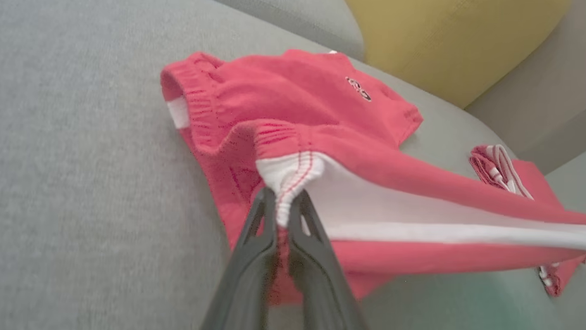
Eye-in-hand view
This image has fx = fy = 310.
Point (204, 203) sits 187 millimetres from the camera.
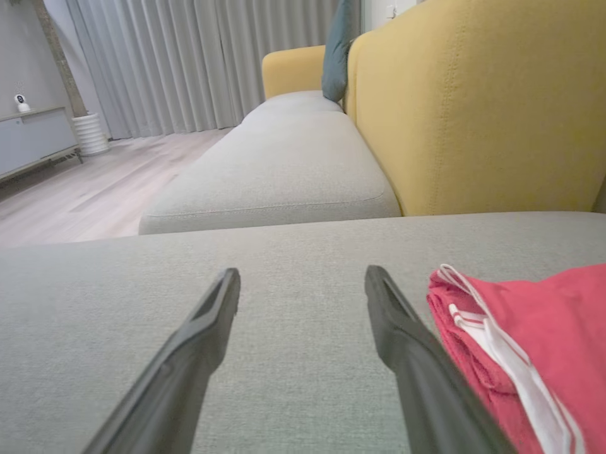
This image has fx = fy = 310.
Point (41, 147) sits 2407 millimetres from the camera.
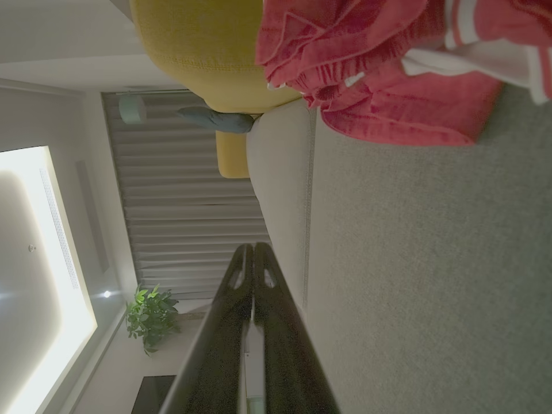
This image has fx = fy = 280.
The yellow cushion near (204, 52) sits 499 millimetres from the camera.
